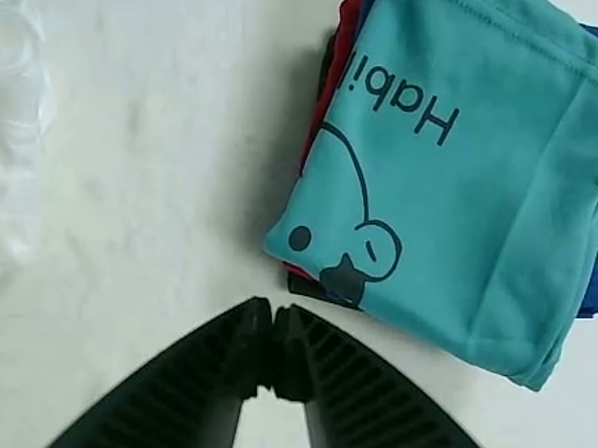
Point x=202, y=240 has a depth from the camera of 13 inches.
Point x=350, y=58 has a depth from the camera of 12 inches.
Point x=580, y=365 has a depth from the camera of 14 inches.
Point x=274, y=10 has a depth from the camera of 14 inches.
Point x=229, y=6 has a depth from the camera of 14 inches.
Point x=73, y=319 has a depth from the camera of 12 inches.
